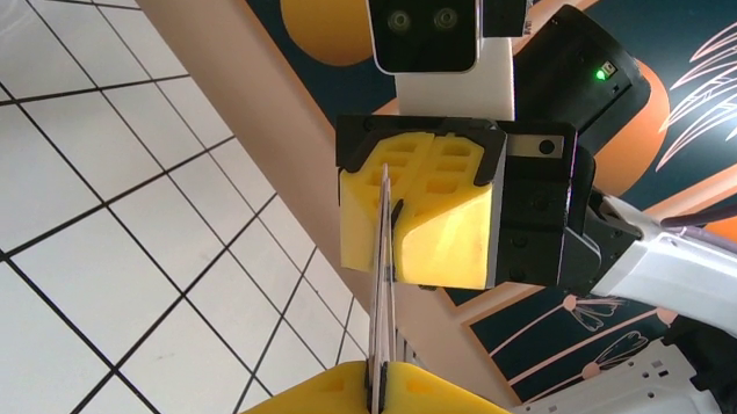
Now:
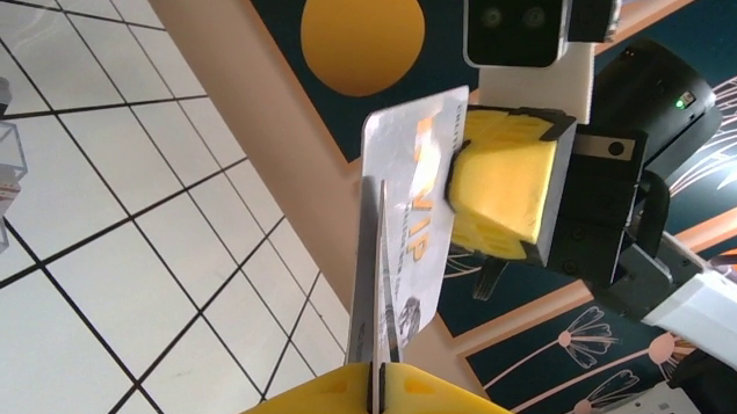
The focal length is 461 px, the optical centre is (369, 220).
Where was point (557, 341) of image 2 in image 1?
[562, 305]
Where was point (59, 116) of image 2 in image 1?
[22, 105]
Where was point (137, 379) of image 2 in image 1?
[114, 365]
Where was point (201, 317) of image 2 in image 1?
[184, 299]
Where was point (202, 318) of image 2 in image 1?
[185, 300]
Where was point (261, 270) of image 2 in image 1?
[251, 249]
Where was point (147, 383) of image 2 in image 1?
[126, 368]
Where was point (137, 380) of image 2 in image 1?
[114, 366]
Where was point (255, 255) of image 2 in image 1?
[244, 234]
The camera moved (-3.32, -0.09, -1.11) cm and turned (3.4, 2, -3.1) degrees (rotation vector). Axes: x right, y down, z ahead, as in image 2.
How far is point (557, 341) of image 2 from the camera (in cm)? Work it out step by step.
Match in image 1: (562, 305)
Lens distortion: small
Without the rotation = (562, 305) rotated by (-3.4, -2, 3.1) degrees = (540, 342)
Disparity in x = 540 - 557 = -17 px
Pixels from centre = 540 - 369 = 171 px
Depth = (focal length * move right - pixels from centre * move ahead) / disparity = (461 * (-3.32) - 171 * (-1.11)) / (-17) = (-1530.52 - (-189.81)) / (-17) = -1340.71 / (-17) = 78.9 cm
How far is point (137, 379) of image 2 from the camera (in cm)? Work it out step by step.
Match in image 1: (114, 365)
Lens distortion: small
Without the rotation = (114, 365) rotated by (-3.4, -2, 3.1) degrees = (78, 384)
Disparity in x = 78 - 137 = -59 px
Pixels from centre = 78 - 369 = -291 px
Depth = (focal length * move right - pixels from centre * move ahead) / disparity = (461 * (-3.32) - (-291) * (-1.11)) / (-59) = (-1530.52 - 323.01) / (-59) = -1853.53 / (-59) = 31.4 cm
